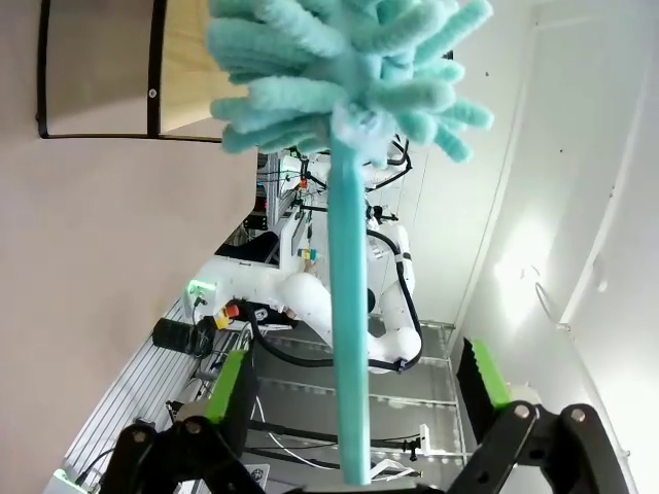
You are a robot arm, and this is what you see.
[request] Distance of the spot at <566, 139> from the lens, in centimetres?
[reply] It's 226.9 cm away.
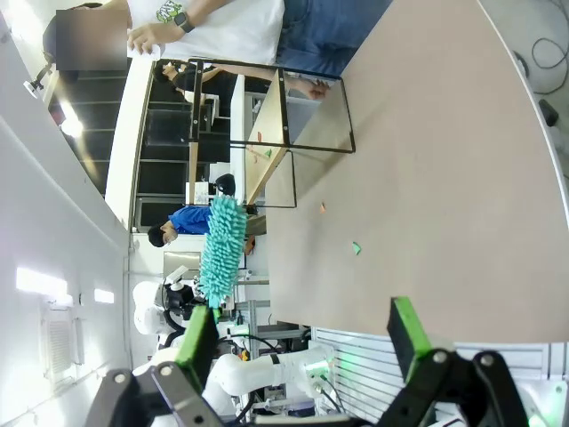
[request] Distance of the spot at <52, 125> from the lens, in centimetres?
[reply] It's 230.2 cm away.
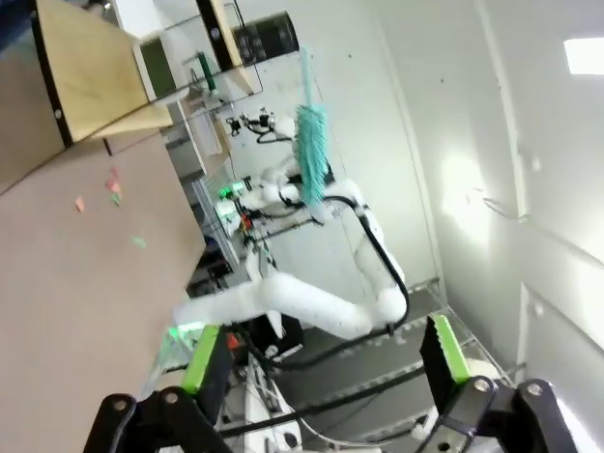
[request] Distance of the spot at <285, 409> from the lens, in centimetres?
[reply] It's 145.6 cm away.
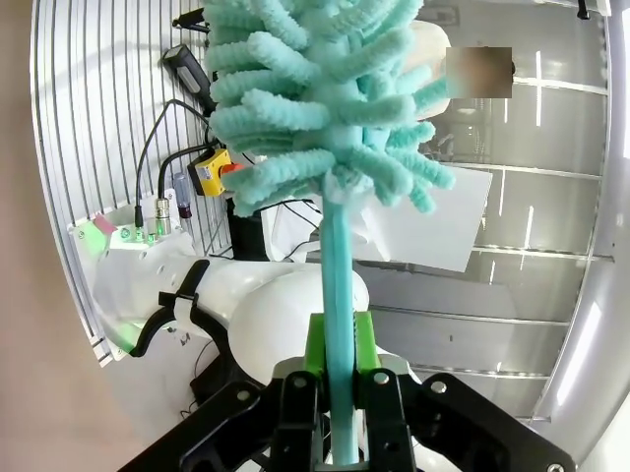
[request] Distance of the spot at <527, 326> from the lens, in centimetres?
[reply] It's 250.7 cm away.
